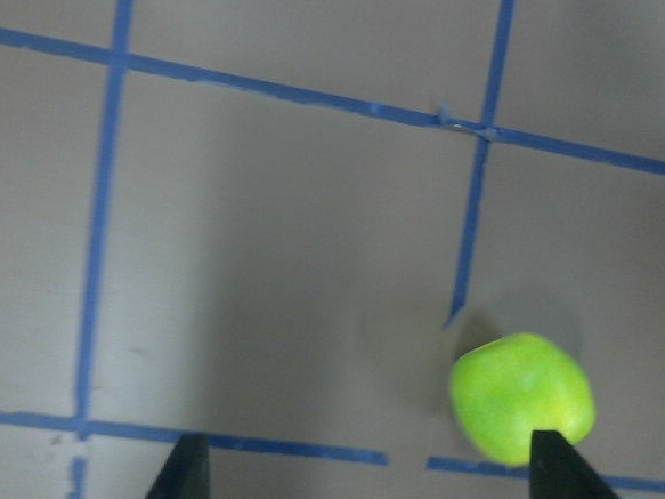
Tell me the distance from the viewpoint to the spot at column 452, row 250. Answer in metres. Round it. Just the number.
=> 0.37
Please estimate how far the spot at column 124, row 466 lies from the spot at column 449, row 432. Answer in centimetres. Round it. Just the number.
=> 23
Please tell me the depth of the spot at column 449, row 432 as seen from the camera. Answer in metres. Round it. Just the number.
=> 0.38
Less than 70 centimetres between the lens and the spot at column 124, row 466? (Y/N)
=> Y.
